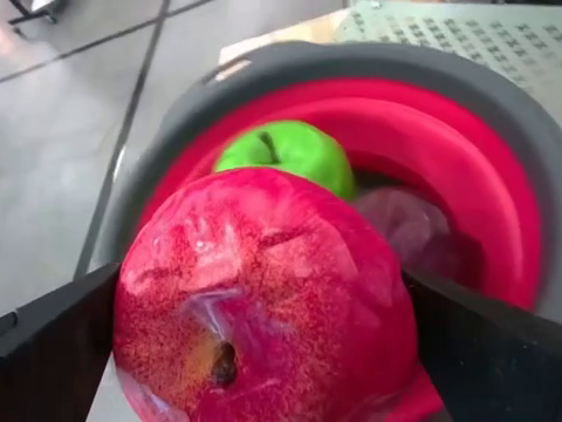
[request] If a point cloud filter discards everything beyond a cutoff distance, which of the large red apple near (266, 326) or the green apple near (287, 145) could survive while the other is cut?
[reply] The large red apple.
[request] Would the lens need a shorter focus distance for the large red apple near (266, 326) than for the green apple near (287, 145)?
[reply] Yes.
